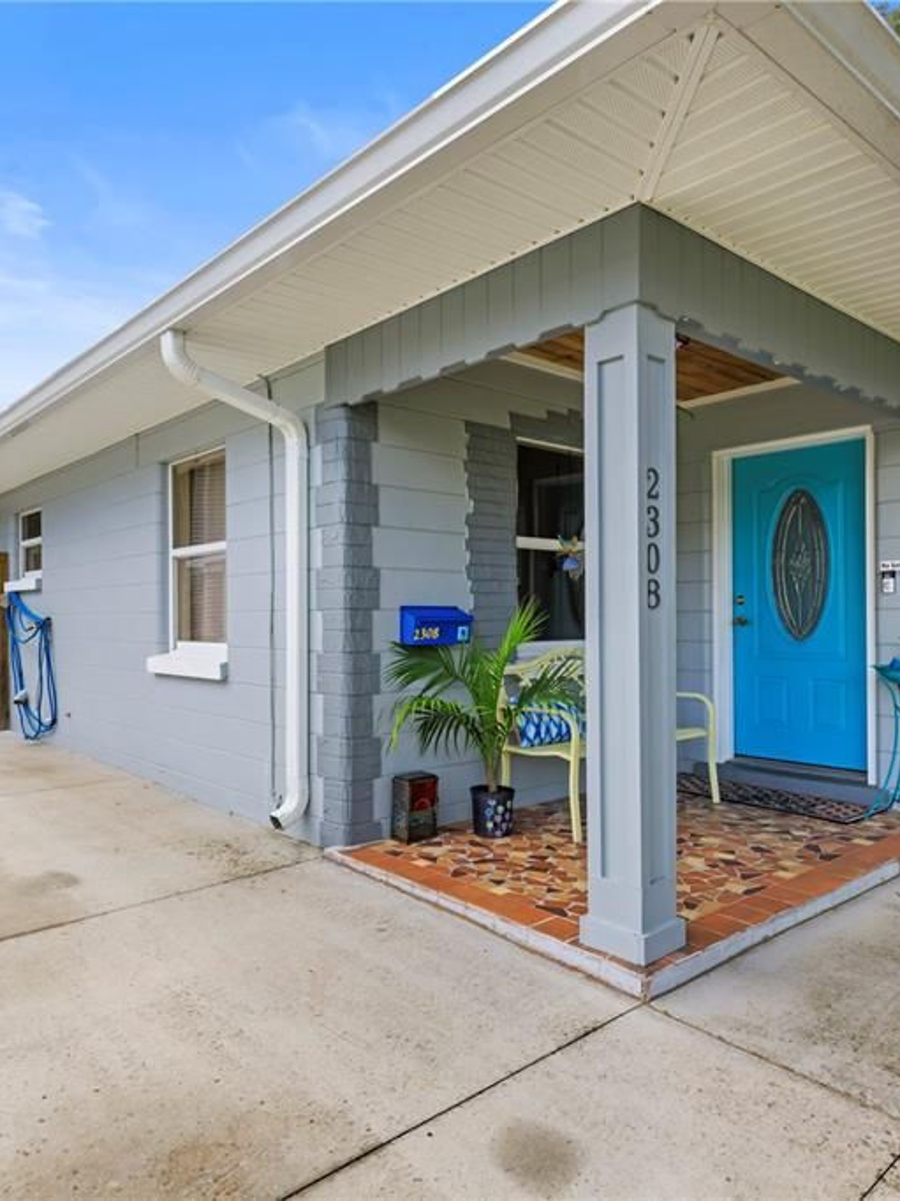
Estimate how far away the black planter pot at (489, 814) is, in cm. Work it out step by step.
Edges: (492, 785), (492, 838)
Physical span ≈ 26.3 cm
Span in the image = 838 - 785 = 53 px
Focal length ≈ 820 px
Distance = focal length × physical span / span in the image = 820 × 26.3 / 53 = 406.9 cm
